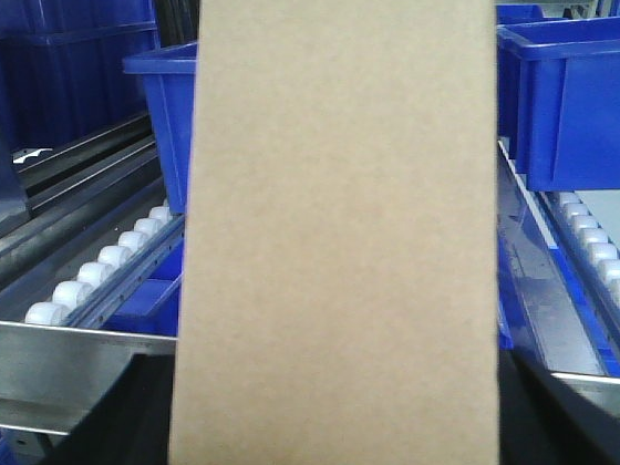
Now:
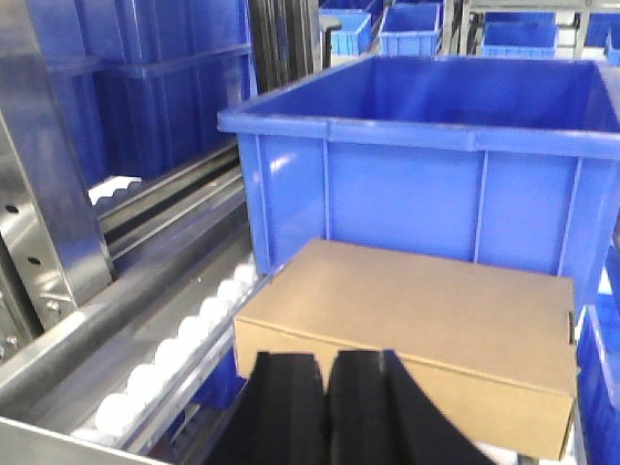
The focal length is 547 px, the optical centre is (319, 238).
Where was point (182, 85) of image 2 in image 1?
[88, 55]
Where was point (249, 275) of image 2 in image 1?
[164, 214]
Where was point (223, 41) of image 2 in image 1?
[127, 17]
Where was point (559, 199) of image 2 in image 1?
hidden
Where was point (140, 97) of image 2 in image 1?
[46, 66]
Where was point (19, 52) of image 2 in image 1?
out of view
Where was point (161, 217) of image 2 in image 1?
[74, 174]
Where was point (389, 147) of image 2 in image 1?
hidden
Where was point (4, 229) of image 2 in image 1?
out of view
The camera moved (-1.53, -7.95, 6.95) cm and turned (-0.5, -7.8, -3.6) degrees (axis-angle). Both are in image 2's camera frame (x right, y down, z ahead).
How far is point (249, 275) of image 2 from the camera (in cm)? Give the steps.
Same point in image 1: (164, 214)
Lens distortion: small
Without the rotation = (164, 214) rotated by (0.5, 7.8, 3.6) degrees = (244, 203)
Disparity in y = 203 − 275 = -72 px
Pixels from centre = 203 − 238 = -35 px
Depth = (focal length × move down − pixels from centre × move ahead) ÷ disparity = (547 × (-7.95) − (-35) × 6.95) ÷ (-72) = (-4348.65 − (-243.25)) ÷ (-72) = -4105.4 ÷ (-72) = 57.0 cm
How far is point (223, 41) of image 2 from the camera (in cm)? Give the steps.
Same point in image 1: (127, 17)
Lens distortion: small
Without the rotation = (127, 17) rotated by (0.5, 7.8, 3.6) degrees = (220, 10)
Disparity in y = 10 − 41 = -31 px
Pixels from centre = 10 − 238 = -228 px
Depth = (focal length × move down − pixels from centre × move ahead) ÷ disparity = (547 × (-7.95) − (-228) × 6.95) ÷ (-31) = (-4348.65 − (-1584.6)) ÷ (-31) = -2764.05 ÷ (-31) = 89.2 cm
